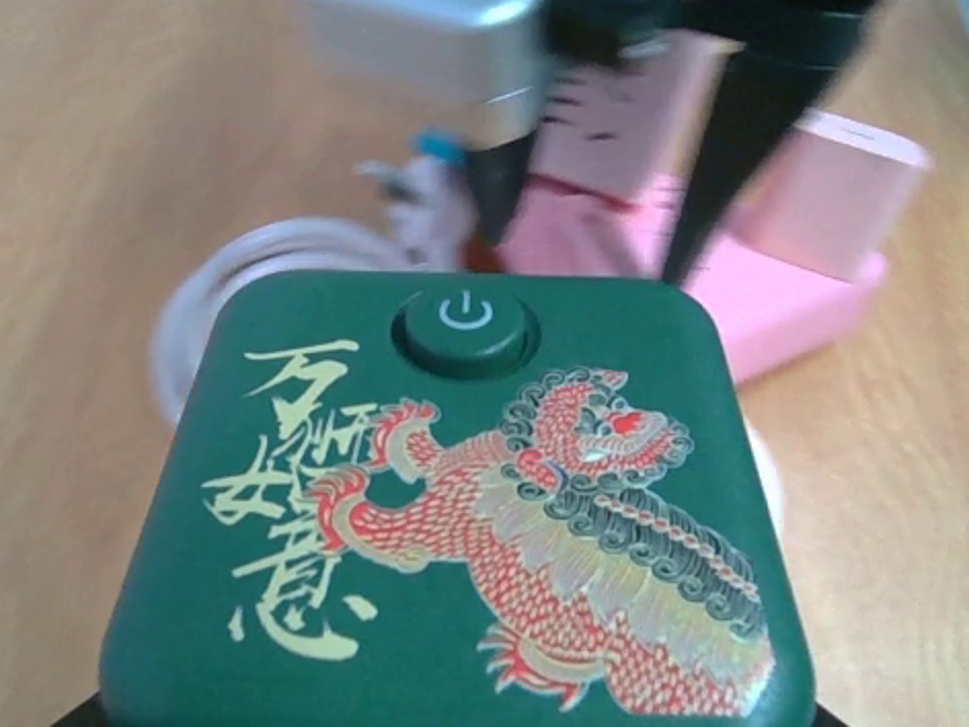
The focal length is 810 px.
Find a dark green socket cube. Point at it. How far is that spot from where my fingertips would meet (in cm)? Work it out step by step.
Where the fingertips would meet: pixel (454, 697), depth ~ 9.5 cm
Dark green socket cube: pixel (452, 645), depth ~ 6.0 cm
Forward = object depth - fingertip depth = 6.0 - 9.5 = -3.5 cm
Right of the fingertips ~ 0.0 cm
Down from the fingertips ~ -1.6 cm
Total distance = sqrt(forward**2 + right**2 + down**2) = sqrt((-3.5)**2 + 0.0**2 + (-1.6)**2) = 3.8 cm
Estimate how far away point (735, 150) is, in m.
0.18
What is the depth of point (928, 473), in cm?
28.2
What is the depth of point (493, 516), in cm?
6.7
